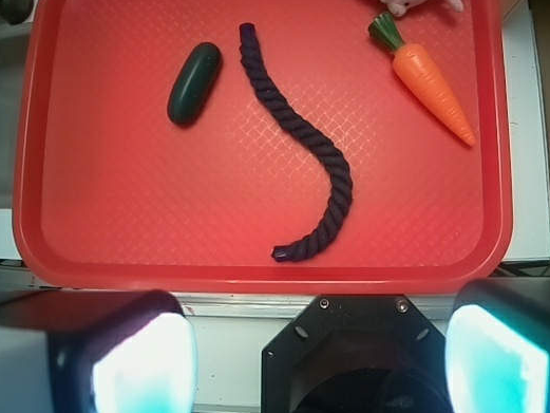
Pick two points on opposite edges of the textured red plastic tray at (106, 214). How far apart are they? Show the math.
True size ≈ 41.9 cm
Edges: (21, 116), (506, 112)
Apparent size = √((506 - 21)² + (116 - 112)²) = 485 px
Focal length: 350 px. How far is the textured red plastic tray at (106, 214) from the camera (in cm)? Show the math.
Distance from the camera = focal length × true size / apparent size = 350 × 41.9 / 485 = 30.2 cm
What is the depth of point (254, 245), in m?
0.29
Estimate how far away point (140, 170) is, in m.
0.30
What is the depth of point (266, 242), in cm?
28.8
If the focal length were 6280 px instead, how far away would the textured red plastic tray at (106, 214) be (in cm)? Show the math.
Distance from the camera = focal length × true size / apparent size = 6280 × 41.9 / 485 = 542.5 cm
